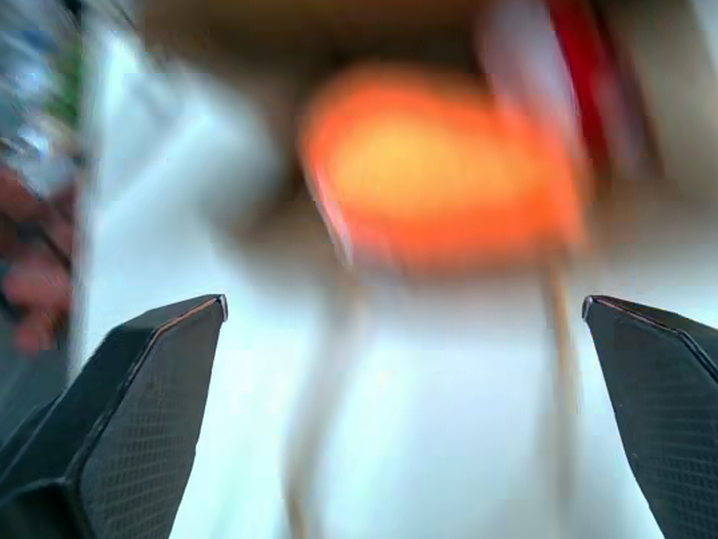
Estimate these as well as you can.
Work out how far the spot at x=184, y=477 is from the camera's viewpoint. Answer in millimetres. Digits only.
82
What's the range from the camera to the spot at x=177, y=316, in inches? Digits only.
3.2
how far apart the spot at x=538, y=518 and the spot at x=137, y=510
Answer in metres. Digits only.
0.101
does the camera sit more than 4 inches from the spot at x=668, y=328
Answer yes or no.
No
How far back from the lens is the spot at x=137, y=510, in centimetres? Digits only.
6.6
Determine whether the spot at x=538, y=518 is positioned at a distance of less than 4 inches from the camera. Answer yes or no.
No
